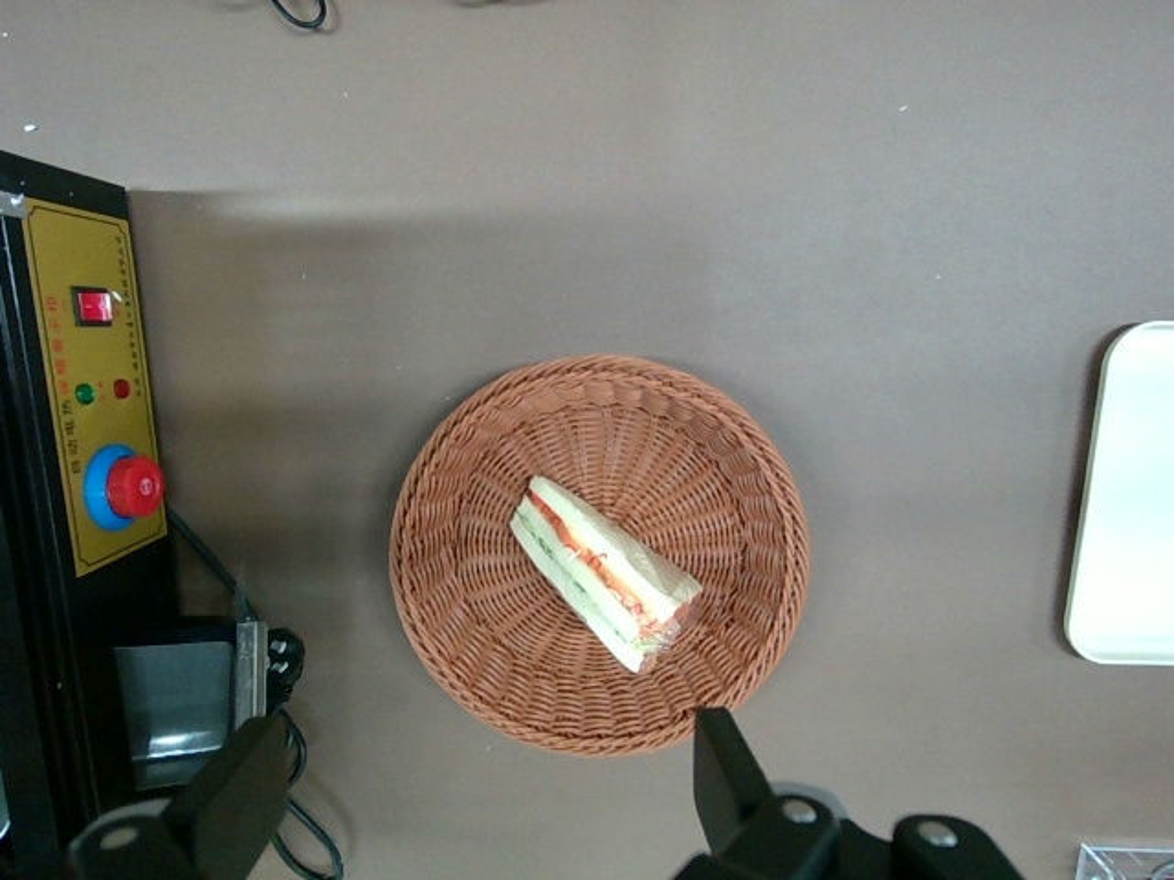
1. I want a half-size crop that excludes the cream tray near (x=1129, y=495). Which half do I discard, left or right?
Right
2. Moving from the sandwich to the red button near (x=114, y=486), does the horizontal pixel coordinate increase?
No
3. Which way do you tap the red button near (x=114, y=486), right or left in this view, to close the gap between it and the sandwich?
Right
